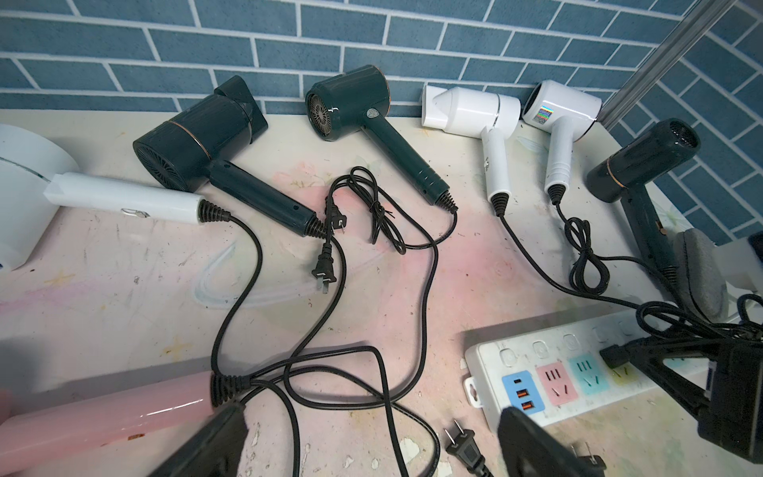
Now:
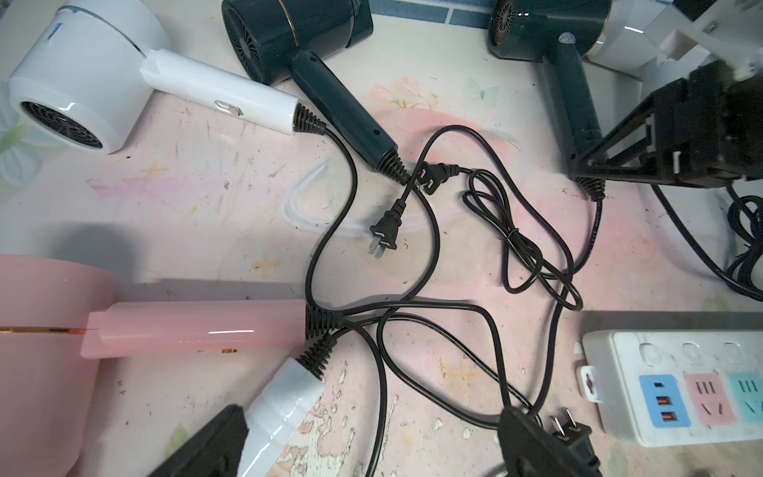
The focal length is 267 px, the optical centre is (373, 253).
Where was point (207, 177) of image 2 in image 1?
[116, 276]
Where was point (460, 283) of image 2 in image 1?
[360, 328]
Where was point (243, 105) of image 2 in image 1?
[148, 209]
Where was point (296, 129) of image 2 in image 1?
[202, 220]
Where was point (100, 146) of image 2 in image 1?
[1, 266]
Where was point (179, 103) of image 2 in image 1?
[88, 212]
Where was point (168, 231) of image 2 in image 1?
[74, 335]
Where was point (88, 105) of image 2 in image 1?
out of view
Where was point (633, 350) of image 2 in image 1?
[495, 357]
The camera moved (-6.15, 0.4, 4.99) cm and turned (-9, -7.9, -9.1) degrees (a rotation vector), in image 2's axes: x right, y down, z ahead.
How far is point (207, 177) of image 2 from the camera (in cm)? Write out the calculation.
Same point in image 1: (116, 276)
Lens distortion: small
With the camera's turn undone = (116, 276) rotated by (9, 7.9, 9.1) degrees = (180, 200)
Parallax in x = 180 - 207 = -27 px
Pixels from centre = 180 - 373 = -193 px
Depth = (focal length * move right - pixels from centre * move ahead) / parallax = (267 * (-6.15) - (-193) * 4.99) / (-27) = (-1642.05 - (-963.07)) / (-27) = -678.98 / (-27) = 25.1 cm
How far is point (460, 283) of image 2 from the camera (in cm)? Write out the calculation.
Same point in image 1: (360, 328)
Lens distortion: small
With the camera's turn undone = (360, 328) rotated by (9, 7.9, 9.1) degrees = (389, 284)
Parallax in x = 389 - 460 = -71 px
Pixels from centre = 389 - 373 = 16 px
Depth = (focal length * move right - pixels from centre * move ahead) / parallax = (267 * (-6.15) - 16 * 4.99) / (-71) = (-1642.05 - 79.84) / (-71) = -1721.89 / (-71) = 24.3 cm
